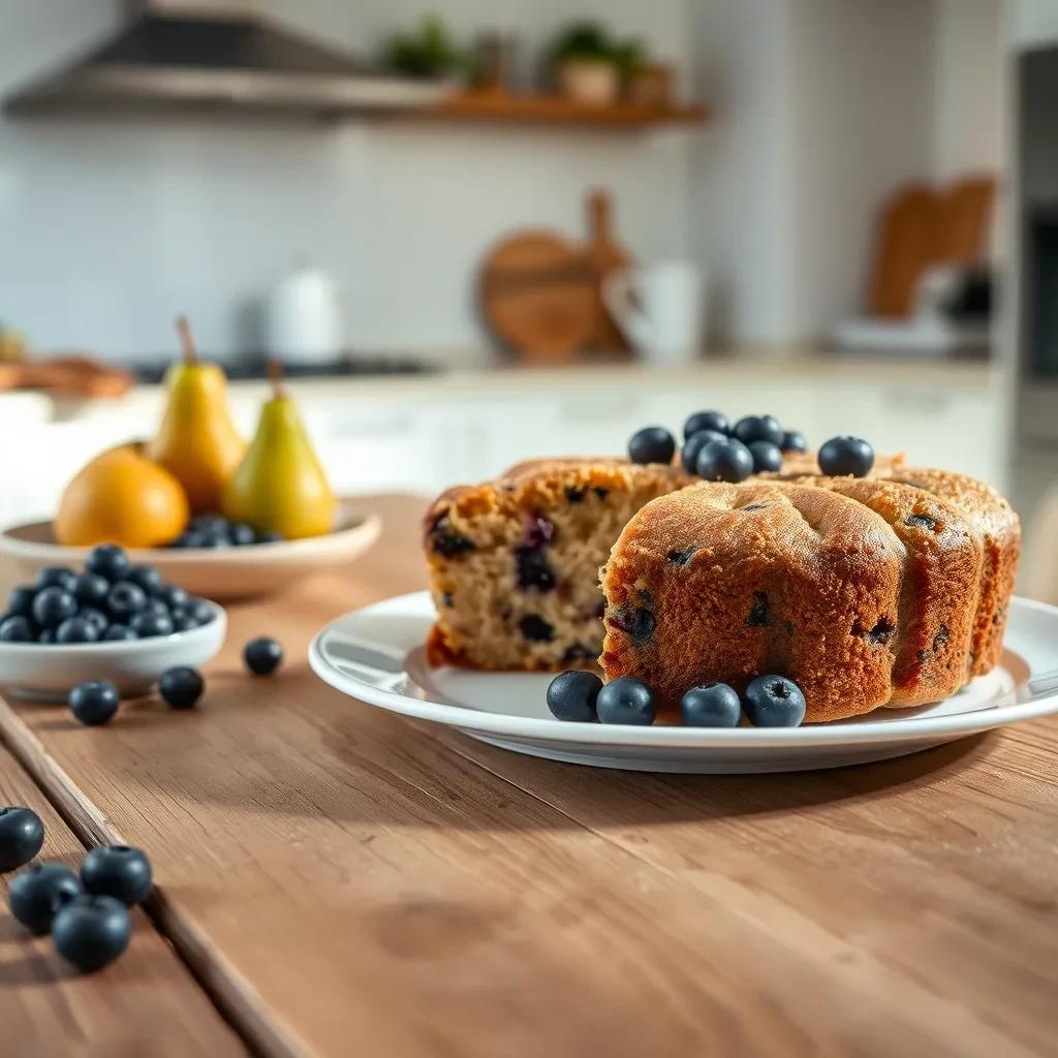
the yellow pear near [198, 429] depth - 114.2 cm
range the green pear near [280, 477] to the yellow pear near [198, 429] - 5.7 cm
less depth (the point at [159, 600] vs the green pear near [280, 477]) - the point at [159, 600]
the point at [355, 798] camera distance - 80.3 cm
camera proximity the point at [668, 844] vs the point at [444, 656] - the point at [668, 844]
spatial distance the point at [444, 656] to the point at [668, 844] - 21.9 cm
